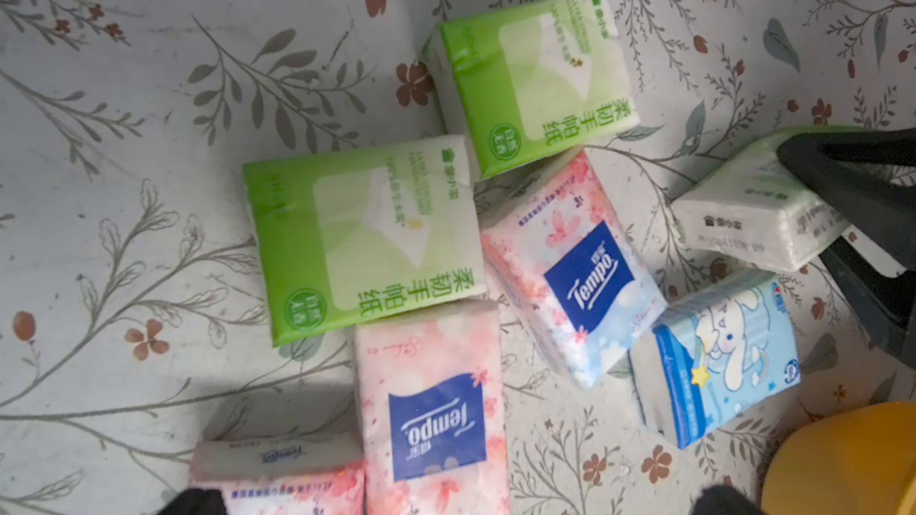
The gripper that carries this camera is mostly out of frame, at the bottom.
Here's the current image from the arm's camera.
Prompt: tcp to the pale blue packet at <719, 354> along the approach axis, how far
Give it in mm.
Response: That'd be 105 mm.

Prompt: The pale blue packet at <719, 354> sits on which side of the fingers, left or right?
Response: The pale blue packet at <719, 354>? right.

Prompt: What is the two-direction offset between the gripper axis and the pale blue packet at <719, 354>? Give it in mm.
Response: You'd move 114 mm to the right and 52 mm down.

